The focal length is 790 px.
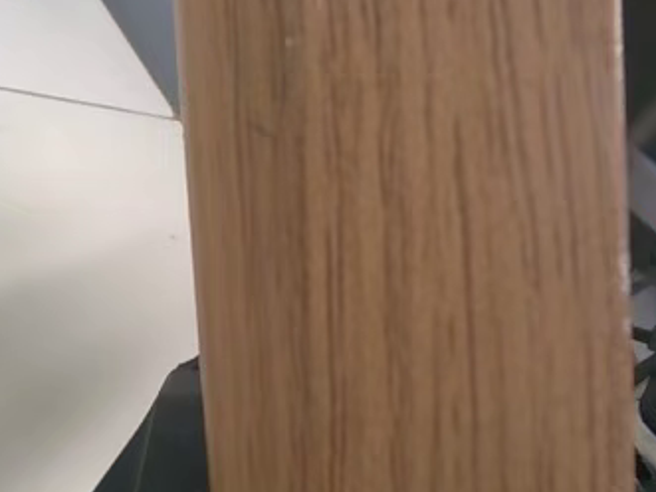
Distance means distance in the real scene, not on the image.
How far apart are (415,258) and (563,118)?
1.5 cm

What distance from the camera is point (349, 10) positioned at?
0.059m

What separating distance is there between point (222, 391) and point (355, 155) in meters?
0.020

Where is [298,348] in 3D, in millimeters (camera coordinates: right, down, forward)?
(-2, 8, 58)

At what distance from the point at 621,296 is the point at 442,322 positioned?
14 millimetres

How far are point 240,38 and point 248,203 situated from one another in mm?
12

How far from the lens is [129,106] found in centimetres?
63.8

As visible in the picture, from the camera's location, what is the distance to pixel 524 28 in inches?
2.36

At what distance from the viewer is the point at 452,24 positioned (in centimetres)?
5.9

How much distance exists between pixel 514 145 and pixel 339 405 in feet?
0.076

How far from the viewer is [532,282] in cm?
5.9

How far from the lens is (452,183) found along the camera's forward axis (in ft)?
0.193

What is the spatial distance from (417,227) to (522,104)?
0.040ft

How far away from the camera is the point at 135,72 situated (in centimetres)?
69.2

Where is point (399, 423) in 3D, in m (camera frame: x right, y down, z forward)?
(0.005, 0.013, 0.058)

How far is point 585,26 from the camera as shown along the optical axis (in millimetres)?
60

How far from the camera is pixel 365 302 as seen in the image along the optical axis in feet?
0.190

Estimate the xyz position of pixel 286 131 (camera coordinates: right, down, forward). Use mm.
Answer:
(-3, -8, 58)
